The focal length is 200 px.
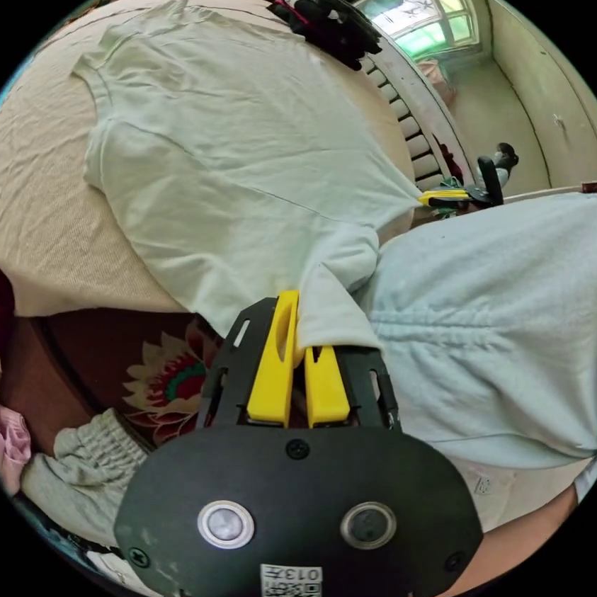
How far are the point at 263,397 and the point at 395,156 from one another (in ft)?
2.190

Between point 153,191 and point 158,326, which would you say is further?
point 158,326

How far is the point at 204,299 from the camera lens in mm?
152

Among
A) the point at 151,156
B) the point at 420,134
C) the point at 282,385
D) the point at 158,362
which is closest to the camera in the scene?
the point at 282,385

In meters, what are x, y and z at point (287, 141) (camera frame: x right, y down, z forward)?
(-0.014, -0.194, 0.201)

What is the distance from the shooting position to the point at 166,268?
5.32 inches

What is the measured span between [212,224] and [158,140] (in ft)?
0.309

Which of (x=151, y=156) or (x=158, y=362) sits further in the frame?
(x=158, y=362)

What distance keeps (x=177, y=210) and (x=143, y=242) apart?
3.8 cm

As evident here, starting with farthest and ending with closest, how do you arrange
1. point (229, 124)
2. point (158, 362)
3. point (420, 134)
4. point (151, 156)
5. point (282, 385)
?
point (420, 134) → point (158, 362) → point (229, 124) → point (151, 156) → point (282, 385)

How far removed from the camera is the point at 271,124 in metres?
0.186

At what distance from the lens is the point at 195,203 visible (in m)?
0.146

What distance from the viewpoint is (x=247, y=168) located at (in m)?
0.178

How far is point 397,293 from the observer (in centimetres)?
17.7

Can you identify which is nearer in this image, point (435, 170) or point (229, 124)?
point (229, 124)

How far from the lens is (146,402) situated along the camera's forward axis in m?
0.180

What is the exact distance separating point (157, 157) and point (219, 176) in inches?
2.37

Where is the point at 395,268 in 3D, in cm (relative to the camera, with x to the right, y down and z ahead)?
(10.2, -3.2, 19.3)

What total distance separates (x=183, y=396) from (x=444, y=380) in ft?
0.936

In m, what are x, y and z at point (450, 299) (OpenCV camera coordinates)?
(0.125, 0.001, 0.136)

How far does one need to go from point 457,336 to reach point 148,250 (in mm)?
254

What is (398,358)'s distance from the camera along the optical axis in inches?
6.42

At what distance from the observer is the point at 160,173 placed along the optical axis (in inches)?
4.73
